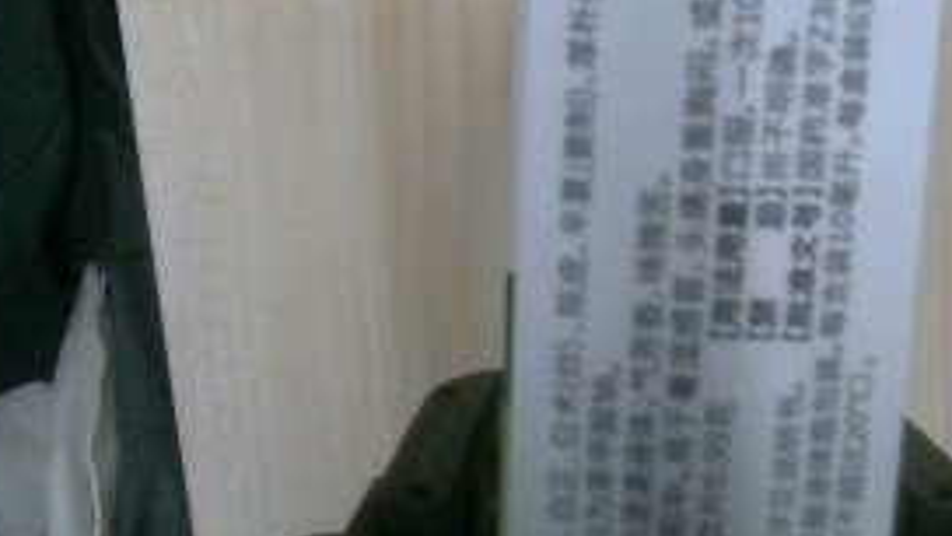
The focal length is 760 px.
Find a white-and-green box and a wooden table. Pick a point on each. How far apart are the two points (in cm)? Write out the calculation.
White-and-green box: pixel (719, 310), depth ≈ 6.1 cm
Wooden table: pixel (309, 169), depth ≈ 13.6 cm
Gap in the image plane ≈ 6.7 cm
Depth gap = 13.6 - 6.1 = 7.5 cm
Distance = √(gap in the image plane² + depth gap²) = √(6.7² + 7.5²) = 10.1 cm
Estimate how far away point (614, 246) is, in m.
0.060
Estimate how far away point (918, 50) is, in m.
0.058
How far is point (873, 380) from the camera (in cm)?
6.3
